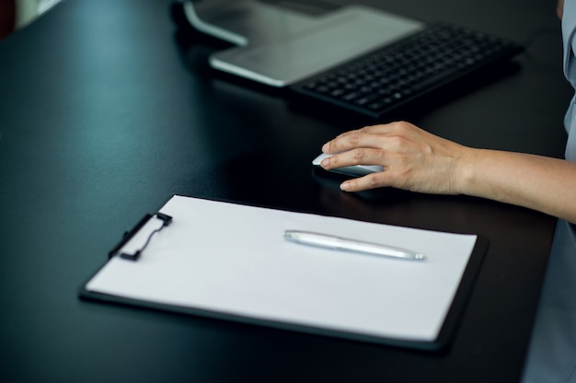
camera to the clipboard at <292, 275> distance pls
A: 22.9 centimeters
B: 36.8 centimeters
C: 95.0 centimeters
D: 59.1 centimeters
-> C
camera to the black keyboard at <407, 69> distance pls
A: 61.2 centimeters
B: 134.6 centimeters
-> B
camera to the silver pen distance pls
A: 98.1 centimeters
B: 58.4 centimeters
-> A
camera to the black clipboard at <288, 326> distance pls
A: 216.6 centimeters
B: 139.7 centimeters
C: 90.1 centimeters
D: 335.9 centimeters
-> C
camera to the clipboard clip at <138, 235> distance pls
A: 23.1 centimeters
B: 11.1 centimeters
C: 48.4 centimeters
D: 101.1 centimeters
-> D
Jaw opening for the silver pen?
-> 0.9 centimeters
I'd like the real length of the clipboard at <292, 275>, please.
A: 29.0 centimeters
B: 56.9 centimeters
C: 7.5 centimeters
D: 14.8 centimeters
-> A
